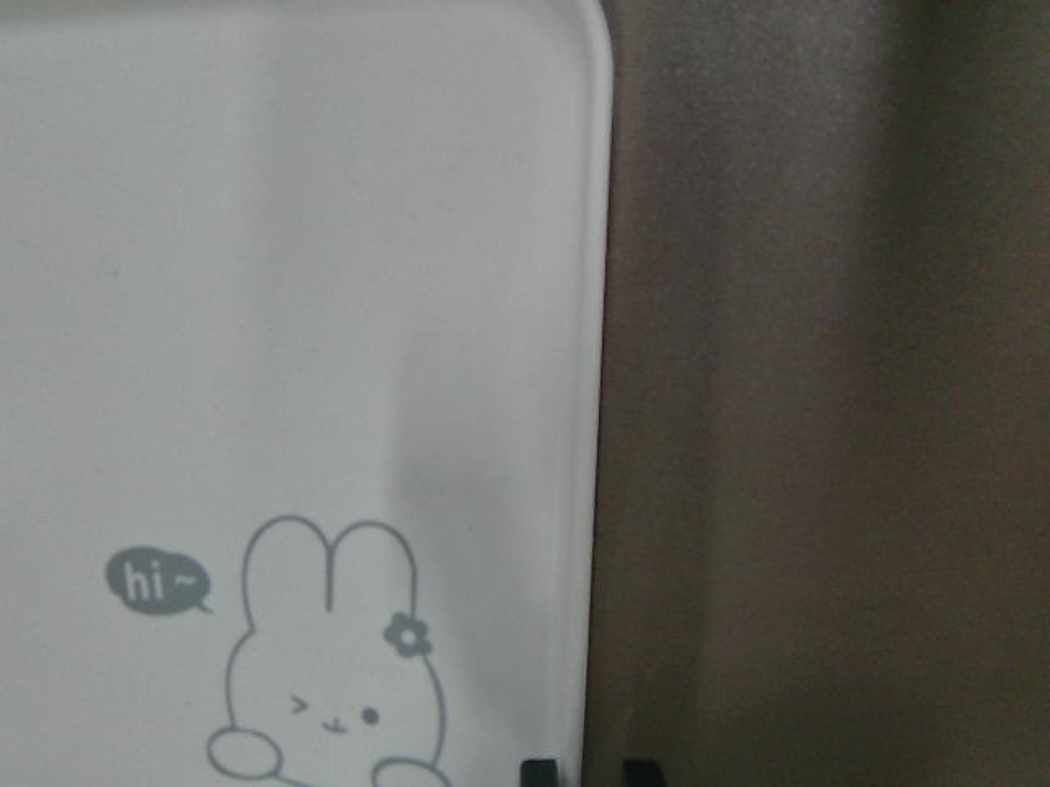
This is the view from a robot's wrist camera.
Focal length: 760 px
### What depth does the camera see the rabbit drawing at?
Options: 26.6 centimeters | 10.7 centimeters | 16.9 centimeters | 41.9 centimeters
16.9 centimeters

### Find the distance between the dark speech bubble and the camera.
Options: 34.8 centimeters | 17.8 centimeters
17.8 centimeters

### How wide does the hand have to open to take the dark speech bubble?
1.6 centimeters

